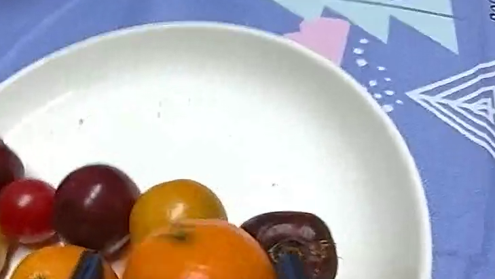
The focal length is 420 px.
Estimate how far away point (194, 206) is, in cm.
14.6
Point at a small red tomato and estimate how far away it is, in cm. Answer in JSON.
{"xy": [25, 208], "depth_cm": 17.5}
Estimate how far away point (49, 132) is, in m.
0.24
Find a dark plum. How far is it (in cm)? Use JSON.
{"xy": [94, 205], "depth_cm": 16.0}
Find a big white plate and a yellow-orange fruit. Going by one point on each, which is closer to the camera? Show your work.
Big white plate: at (331, 117), depth ≈ 18.5 cm
Yellow-orange fruit: at (175, 205), depth ≈ 14.6 cm
Depths: 14.6 < 18.5
Closer to the camera: yellow-orange fruit
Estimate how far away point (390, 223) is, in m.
0.14
